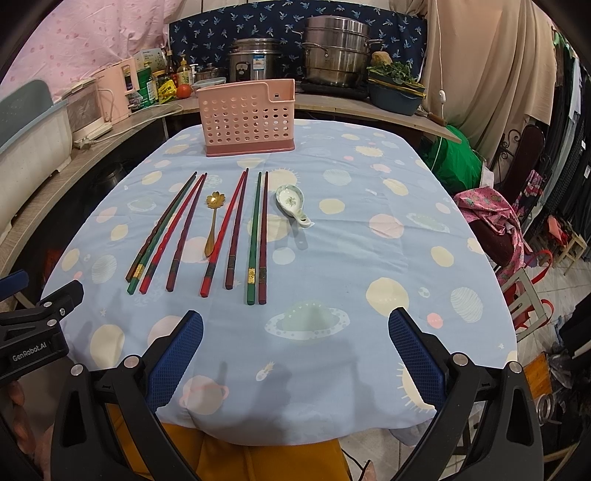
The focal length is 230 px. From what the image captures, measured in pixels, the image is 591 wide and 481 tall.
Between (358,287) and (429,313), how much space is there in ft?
0.272

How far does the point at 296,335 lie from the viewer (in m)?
0.191

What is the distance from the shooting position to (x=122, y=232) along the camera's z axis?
272 mm

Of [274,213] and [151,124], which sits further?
[151,124]

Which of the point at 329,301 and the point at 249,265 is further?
the point at 249,265

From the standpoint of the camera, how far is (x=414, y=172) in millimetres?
412

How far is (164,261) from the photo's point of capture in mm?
242

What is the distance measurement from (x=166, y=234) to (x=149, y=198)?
0.121 metres

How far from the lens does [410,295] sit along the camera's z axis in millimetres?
219

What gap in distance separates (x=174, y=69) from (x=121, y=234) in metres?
1.153

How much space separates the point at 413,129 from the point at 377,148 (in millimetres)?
413

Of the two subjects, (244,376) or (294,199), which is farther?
(294,199)

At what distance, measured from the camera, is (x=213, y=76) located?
2.893 ft

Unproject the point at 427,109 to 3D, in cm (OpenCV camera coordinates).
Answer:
(70.5, -75.2, 92.4)

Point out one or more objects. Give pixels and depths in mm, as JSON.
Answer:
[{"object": "blue patterned tablecloth", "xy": [350, 240], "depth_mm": 269}, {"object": "pink perforated utensil basket", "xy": [248, 116], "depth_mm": 374}, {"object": "white ceramic spoon", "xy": [291, 202], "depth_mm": 315}, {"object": "gold flower spoon", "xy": [212, 222], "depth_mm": 289}, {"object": "rice cooker", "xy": [254, 58], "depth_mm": 720}]

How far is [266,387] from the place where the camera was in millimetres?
158

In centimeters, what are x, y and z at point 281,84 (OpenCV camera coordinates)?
(-3.3, -33.5, 37.9)

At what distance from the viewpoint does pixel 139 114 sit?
581 millimetres
